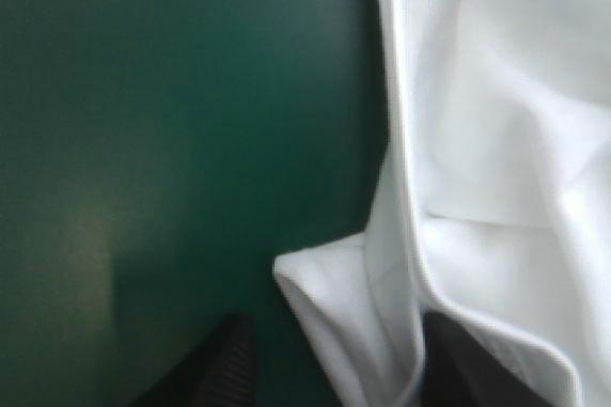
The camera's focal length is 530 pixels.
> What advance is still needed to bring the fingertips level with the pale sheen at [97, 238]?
About 0.5 cm
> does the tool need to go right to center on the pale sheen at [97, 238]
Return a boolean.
False
